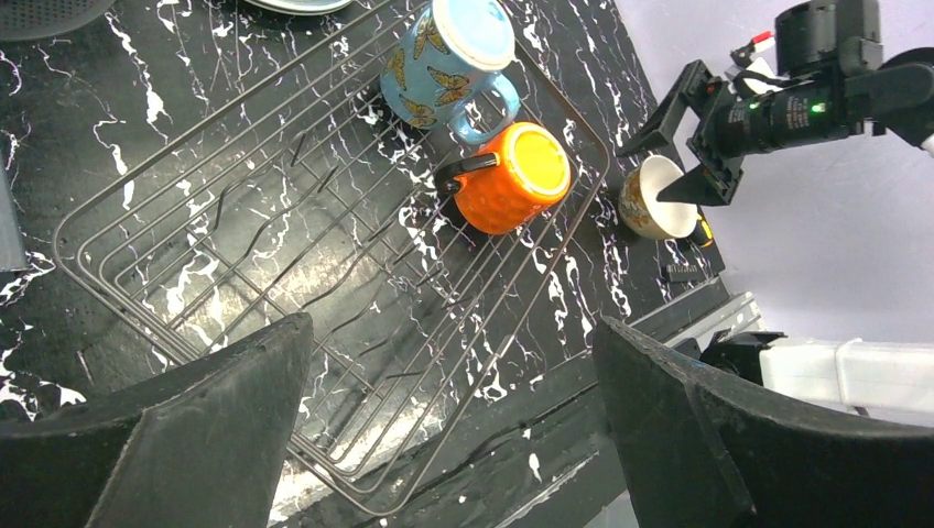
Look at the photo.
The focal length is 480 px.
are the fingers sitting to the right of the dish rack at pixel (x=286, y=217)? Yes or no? Yes.
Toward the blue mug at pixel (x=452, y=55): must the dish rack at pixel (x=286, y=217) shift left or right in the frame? Right.
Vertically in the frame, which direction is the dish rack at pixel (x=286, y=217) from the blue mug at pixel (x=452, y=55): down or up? Down.
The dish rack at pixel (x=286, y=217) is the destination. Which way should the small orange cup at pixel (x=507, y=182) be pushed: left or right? Left.
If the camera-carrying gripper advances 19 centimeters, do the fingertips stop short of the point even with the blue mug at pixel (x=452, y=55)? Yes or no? Yes.
